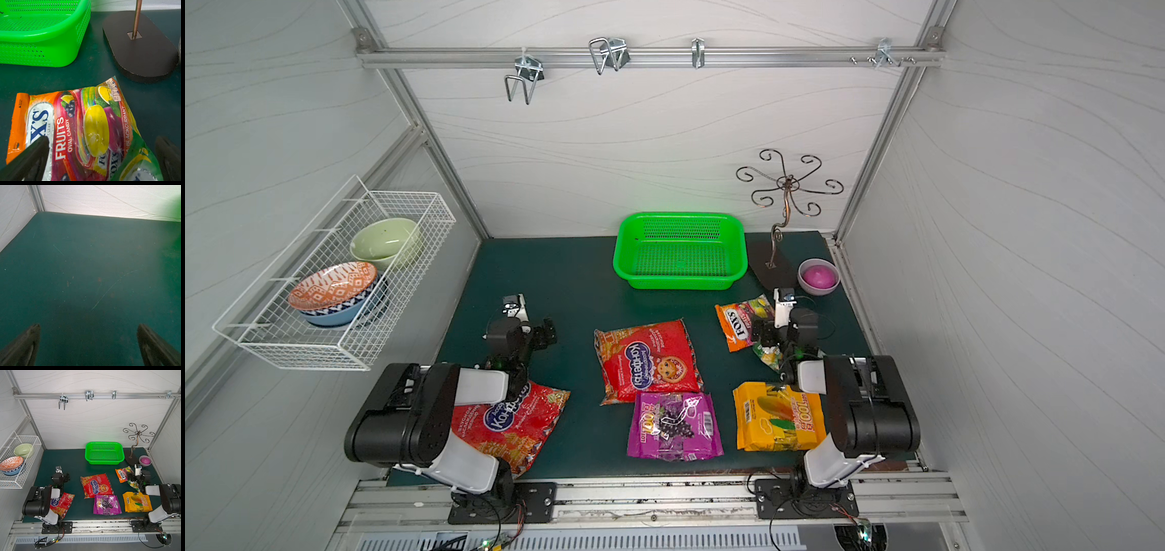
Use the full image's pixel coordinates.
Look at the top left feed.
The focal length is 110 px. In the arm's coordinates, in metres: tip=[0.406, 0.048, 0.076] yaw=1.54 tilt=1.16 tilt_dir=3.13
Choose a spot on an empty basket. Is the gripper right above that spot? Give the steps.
Empty basket: pixel (15, 36)
Going straight down, the gripper lands at: (103, 152)
Offset right in the image: about -0.125 m
Offset up in the image: about 0.130 m
Image right, in the arm's axes = (cos(yaw), sin(yaw)) = (cos(1.54), sin(1.54)) = (0.031, 1.000)
Image up, in the arm's axes = (-sin(yaw), cos(yaw)) = (-1.000, 0.031)
Move = offset right * image right + offset up * image up = -0.125 * (0.031, 1.000) + 0.130 * (-1.000, 0.031) = (-0.134, -0.121) m
Target = tip + move = (0.406, 0.048) + (-0.134, -0.121) = (0.272, -0.073) m
Length of the move = sqrt((-0.134)^2 + (-0.121)^2) = 0.181 m
Lined up (within 0.02 m)? 0.181 >= 0.02, so no
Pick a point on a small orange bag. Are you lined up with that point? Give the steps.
Small orange bag: pixel (69, 120)
Going straight down, the gripper lands at: (103, 152)
Offset right in the image: about -0.044 m
Offset up in the image: about 0.035 m
Image right, in the arm's axes = (cos(yaw), sin(yaw)) = (cos(1.54), sin(1.54)) = (0.031, 1.000)
Image up, in the arm's axes = (-sin(yaw), cos(yaw)) = (-1.000, 0.031)
Move = offset right * image right + offset up * image up = -0.044 * (0.031, 1.000) + 0.035 * (-1.000, 0.031) = (-0.036, -0.043) m
Target = tip + move = (0.406, 0.048) + (-0.036, -0.043) = (0.370, 0.005) m
Length of the move = sqrt((-0.036)^2 + (-0.043)^2) = 0.056 m
Lined up (within 0.02 m)? 0.056 >= 0.02, so no
